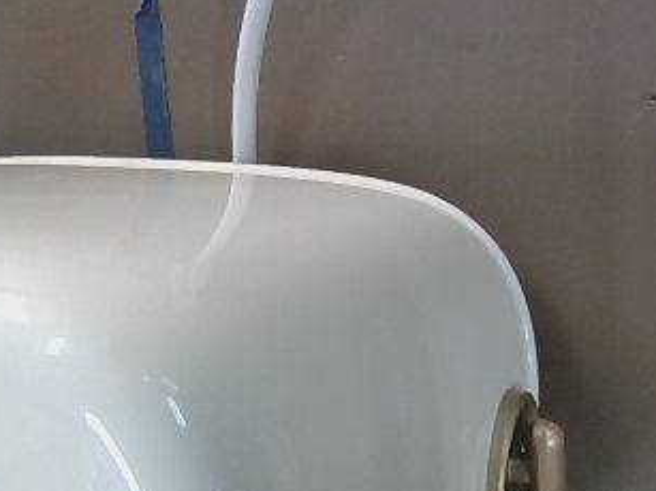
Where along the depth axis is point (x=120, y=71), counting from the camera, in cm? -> ~32.6 cm
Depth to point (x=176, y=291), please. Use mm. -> ~167 mm
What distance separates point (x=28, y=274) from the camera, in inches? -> ~6.4 in
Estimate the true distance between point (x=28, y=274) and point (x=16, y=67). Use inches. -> ~7.9 in
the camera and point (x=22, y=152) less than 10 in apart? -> No
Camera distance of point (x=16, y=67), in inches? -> ~13.5 in
